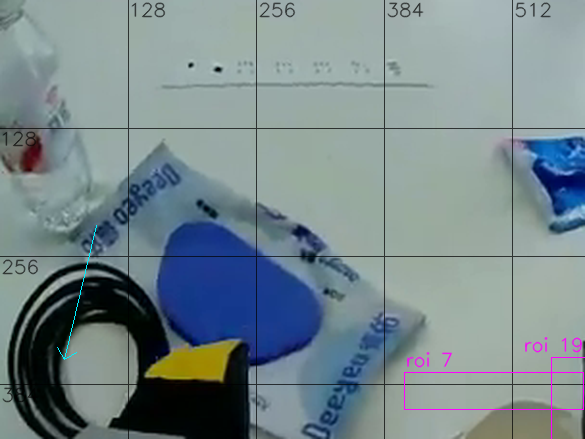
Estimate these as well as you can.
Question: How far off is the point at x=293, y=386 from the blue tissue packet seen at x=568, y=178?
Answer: Roughly 11.7 inches.

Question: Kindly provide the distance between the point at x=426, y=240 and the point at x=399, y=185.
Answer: Roughly 2.2 inches.

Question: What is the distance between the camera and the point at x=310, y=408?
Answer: Roughly 7.7 inches.

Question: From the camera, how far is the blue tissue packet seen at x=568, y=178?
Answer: Roughly 12.1 inches.

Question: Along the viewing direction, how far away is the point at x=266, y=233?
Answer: Roughly 10.8 inches.

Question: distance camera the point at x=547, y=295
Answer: Roughly 10.1 inches.

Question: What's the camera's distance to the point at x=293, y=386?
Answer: Roughly 8.2 inches.

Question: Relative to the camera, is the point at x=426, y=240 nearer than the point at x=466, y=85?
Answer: Yes.

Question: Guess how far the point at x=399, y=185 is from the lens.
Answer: Roughly 12.6 inches.

